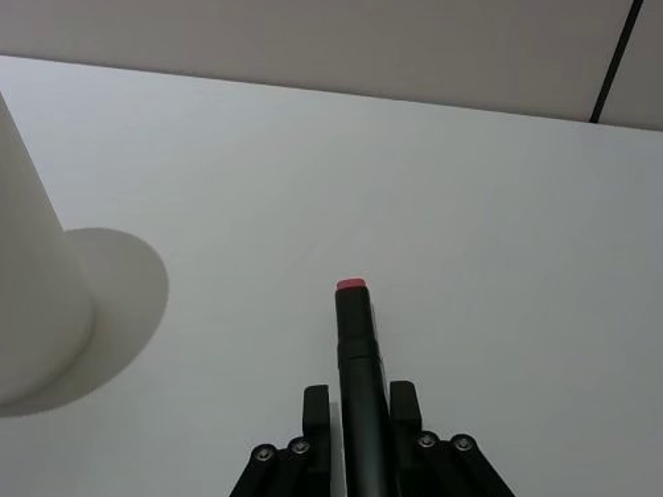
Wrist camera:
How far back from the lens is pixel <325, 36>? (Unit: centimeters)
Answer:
Close to 30.5cm.
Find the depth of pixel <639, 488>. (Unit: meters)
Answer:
Around 0.174m.
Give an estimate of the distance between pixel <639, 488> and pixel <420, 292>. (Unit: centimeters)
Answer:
Estimated: 10.8cm.
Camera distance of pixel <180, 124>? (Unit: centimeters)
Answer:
32.1cm, roughly.
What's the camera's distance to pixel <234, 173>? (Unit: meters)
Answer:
I'd estimate 0.289m.
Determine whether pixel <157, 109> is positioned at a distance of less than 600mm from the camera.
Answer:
yes
